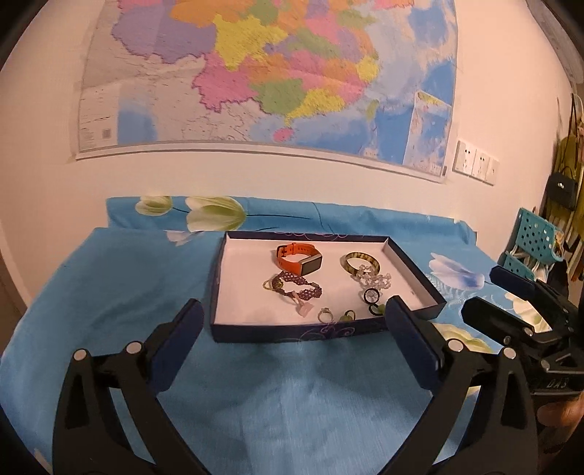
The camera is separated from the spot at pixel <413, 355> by 0.07 m.
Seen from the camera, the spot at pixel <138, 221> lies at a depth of 0.39 m.
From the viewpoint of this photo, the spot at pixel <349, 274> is 0.34 m away.
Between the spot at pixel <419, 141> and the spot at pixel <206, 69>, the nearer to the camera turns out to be the spot at pixel <206, 69>.
